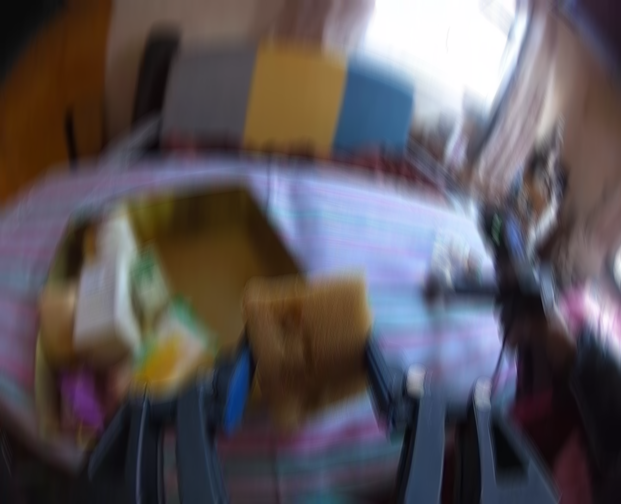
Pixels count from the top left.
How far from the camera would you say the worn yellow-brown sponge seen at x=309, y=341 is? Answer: About 101 mm
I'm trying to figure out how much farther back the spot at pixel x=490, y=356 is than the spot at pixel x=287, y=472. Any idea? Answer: About 119 mm
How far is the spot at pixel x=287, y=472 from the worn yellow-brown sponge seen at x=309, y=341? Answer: About 138 mm
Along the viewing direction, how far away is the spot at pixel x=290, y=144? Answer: About 902 mm
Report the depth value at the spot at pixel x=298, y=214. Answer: About 379 mm
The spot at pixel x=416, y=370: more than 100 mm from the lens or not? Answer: Yes
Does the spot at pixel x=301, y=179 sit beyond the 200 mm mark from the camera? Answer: Yes
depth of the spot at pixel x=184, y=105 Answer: About 702 mm
